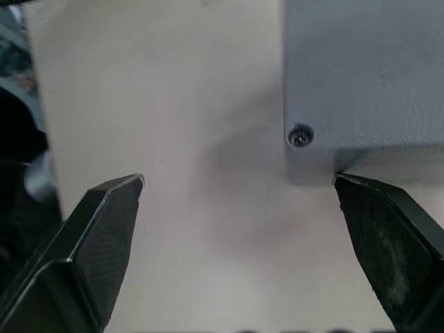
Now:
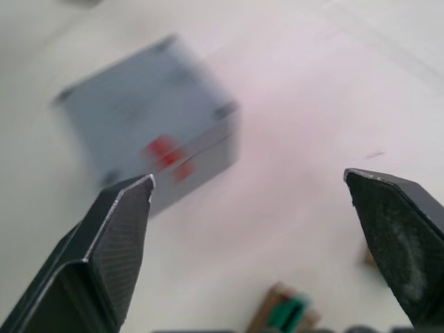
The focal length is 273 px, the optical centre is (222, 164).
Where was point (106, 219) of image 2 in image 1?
on the gripper
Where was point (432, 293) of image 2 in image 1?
on the gripper
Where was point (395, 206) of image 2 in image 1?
on the gripper
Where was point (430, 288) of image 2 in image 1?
on the gripper
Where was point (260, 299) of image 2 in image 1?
out of view
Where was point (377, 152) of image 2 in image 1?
out of view
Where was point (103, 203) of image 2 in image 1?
on the gripper
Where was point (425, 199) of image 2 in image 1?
on the gripper
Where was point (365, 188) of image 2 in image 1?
on the gripper
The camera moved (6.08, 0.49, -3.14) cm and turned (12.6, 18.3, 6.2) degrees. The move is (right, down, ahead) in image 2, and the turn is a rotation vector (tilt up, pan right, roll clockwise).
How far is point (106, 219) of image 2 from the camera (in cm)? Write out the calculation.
Same point in image 1: it moves with the camera, so can't triangulate
Estimated depth ≈ 6.4 cm
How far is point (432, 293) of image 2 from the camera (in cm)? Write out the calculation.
Same point in image 1: it moves with the camera, so can't triangulate
Estimated depth ≈ 6.2 cm
